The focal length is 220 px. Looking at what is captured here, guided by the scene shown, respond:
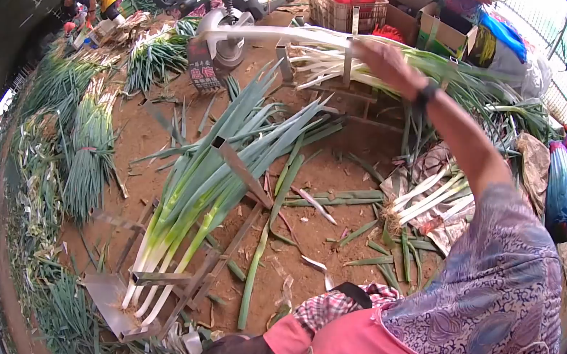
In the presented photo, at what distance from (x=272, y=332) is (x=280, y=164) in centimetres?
63.3

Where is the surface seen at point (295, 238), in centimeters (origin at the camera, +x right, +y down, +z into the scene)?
(4.3, 22.2, 77.7)

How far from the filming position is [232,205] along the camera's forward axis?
0.647 metres

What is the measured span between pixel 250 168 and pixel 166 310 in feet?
2.385

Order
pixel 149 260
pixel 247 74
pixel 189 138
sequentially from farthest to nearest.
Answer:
pixel 247 74
pixel 189 138
pixel 149 260

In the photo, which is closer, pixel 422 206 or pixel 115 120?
pixel 422 206

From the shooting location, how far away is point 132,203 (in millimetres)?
938

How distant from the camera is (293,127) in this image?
0.712 metres

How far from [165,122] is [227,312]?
39.87 inches

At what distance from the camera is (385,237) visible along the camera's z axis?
0.723 metres

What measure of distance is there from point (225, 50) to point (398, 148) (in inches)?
42.03

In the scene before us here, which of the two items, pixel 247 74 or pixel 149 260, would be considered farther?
pixel 247 74

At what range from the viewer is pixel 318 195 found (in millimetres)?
827

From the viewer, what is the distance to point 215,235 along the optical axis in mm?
817

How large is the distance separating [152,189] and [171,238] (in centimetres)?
50.8

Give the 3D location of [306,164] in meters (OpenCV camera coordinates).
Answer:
(0.089, -0.049, 0.874)

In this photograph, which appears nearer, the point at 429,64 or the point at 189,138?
the point at 429,64

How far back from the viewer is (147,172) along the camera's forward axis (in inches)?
39.22

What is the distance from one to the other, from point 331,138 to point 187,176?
0.585 meters

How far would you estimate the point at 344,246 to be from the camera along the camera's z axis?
0.741 meters

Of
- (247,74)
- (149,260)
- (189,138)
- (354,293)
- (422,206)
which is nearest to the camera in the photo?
(354,293)

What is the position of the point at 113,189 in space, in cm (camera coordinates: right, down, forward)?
(-97.1, 7.5, 99.8)

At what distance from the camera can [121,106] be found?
1.290m
